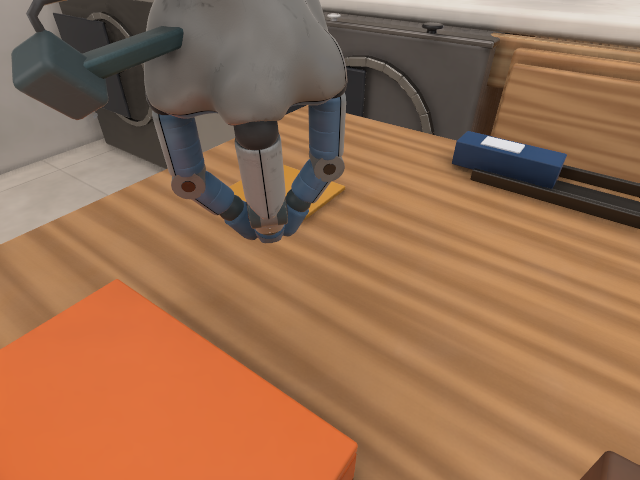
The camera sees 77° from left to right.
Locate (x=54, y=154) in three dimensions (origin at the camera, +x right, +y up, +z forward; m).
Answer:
(-1.583, 0.510, 2.398)

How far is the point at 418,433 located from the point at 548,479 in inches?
3.07

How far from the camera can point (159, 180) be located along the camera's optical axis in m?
0.53

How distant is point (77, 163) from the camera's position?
2.32m

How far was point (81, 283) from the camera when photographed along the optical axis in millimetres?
375

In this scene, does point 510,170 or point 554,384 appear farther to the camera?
point 510,170

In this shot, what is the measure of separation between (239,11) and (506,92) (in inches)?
42.06

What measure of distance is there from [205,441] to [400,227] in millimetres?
305

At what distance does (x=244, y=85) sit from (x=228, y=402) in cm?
17.1

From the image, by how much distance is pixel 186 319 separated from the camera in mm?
341

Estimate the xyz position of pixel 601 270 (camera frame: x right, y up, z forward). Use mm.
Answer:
(275, -30, 393)

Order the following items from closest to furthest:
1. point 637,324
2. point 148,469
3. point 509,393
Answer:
point 148,469
point 509,393
point 637,324

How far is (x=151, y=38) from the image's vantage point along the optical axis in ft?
0.54

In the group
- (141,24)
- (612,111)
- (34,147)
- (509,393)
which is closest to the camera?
(509,393)

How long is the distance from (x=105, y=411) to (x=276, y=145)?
17.6cm

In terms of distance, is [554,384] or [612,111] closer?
[554,384]

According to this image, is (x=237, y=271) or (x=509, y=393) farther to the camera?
(x=237, y=271)

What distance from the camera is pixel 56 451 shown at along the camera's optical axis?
0.21m

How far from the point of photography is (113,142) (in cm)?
244.2

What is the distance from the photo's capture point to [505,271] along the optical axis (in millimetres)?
392

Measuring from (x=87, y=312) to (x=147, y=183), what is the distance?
27.9 centimetres

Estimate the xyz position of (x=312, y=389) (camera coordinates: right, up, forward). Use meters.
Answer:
(-0.005, -0.108, 0.289)

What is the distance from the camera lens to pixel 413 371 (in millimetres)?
301
